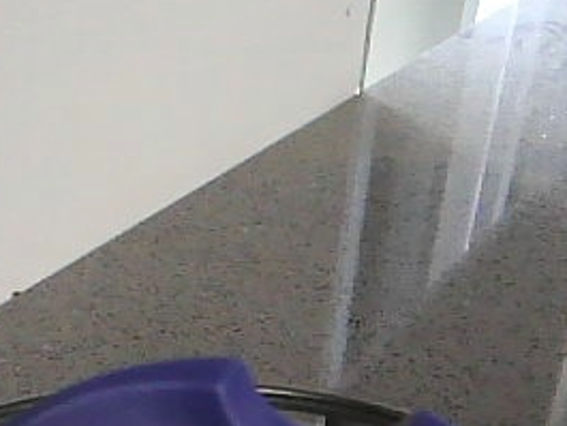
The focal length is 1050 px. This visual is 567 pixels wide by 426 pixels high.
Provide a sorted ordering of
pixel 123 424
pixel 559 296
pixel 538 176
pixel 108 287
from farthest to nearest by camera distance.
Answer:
pixel 538 176
pixel 559 296
pixel 108 287
pixel 123 424

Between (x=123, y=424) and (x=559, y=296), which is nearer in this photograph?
(x=123, y=424)

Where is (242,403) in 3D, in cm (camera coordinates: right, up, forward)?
(-0.5, -2.1, 11.7)

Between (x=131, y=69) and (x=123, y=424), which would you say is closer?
(x=123, y=424)

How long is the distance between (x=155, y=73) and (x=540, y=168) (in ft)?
0.859

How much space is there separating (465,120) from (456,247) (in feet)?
0.573

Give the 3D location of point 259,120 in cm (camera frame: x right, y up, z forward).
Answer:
(-1.4, 5.4, 62.8)

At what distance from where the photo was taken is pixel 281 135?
657 mm

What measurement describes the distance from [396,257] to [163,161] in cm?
13.1

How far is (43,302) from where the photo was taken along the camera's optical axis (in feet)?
1.543

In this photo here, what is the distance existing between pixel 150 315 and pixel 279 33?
0.214 metres

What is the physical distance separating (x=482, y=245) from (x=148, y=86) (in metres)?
0.194

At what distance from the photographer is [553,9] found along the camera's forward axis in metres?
0.948

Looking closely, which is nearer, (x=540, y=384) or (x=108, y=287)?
(x=540, y=384)

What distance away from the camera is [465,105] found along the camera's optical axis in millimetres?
733

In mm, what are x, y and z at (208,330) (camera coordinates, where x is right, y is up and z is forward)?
(-33, -52, 464)

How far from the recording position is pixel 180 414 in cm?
11.4

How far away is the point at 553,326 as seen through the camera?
1.630 feet

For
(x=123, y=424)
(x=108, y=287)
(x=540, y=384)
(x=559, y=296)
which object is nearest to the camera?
(x=123, y=424)

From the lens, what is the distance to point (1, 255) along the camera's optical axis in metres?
0.459

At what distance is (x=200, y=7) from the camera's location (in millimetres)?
530

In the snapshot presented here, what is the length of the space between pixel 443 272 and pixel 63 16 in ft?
0.733

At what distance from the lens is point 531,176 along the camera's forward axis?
0.643 metres
